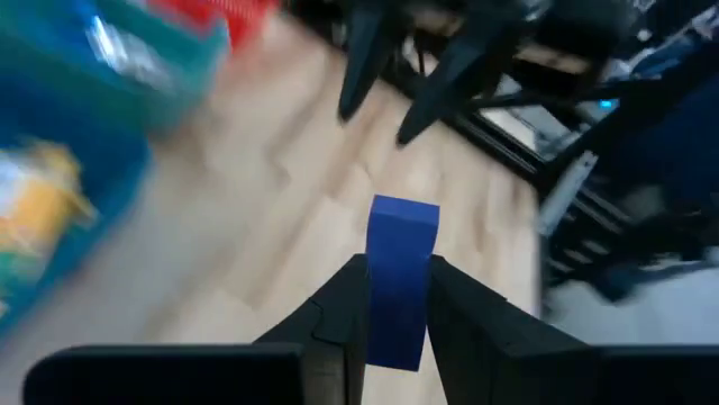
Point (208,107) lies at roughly 41 cm from the camera.
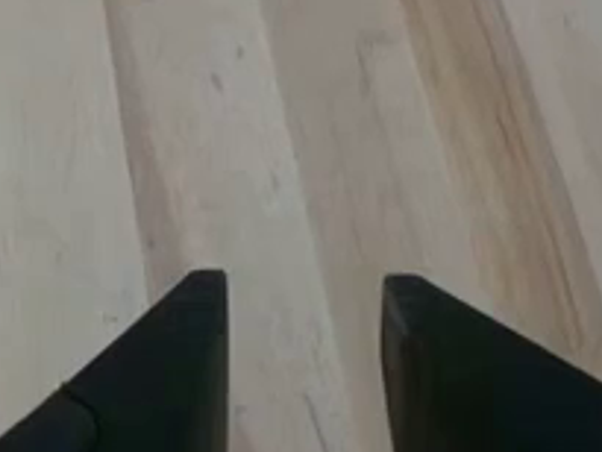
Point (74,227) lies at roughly 24 cm from the camera.
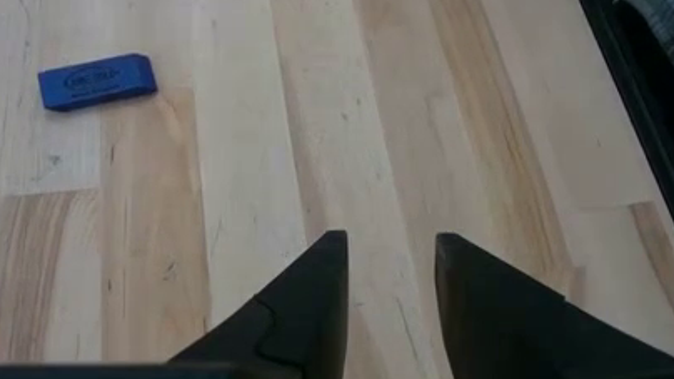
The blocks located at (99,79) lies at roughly 25 cm from the camera.
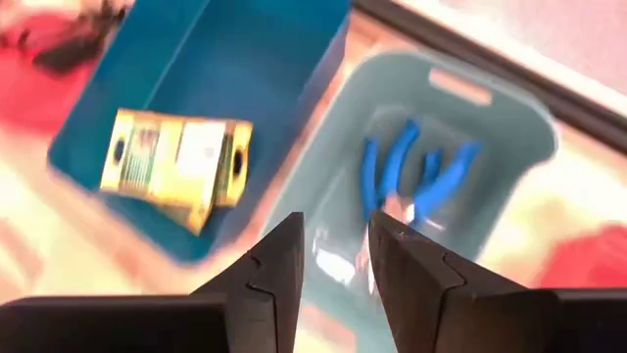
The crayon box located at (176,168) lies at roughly 30 cm from the camera.
